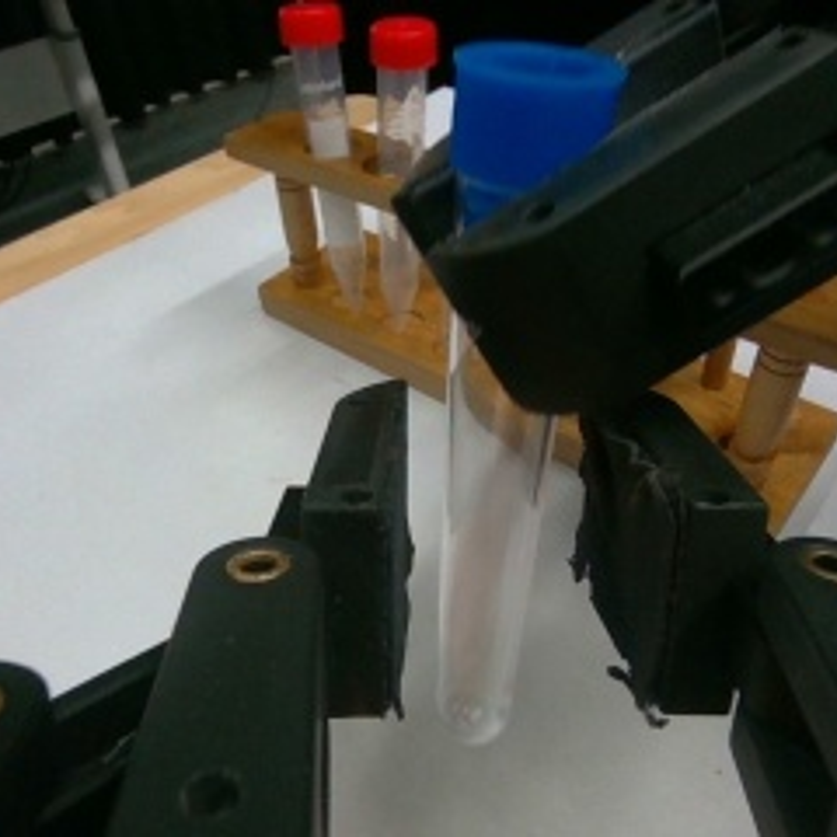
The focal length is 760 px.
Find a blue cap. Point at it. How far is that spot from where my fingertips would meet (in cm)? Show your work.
Where the fingertips would meet: pixel (493, 470), depth ≈ 11.4 cm
Blue cap: pixel (535, 88), depth ≈ 7.0 cm
Forward = object depth − fingertip depth = 7.0 − 11.4 = -4.4 cm
Right of the fingertips ≈ 0.0 cm
Down from the fingertips ≈ -3.8 cm
Distance = √(forward² + right² + down²) = √((-4.4)² + 0.0² + (-3.8)²) = 5.8 cm
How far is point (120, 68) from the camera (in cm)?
208.0
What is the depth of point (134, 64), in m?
2.111
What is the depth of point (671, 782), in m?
0.193
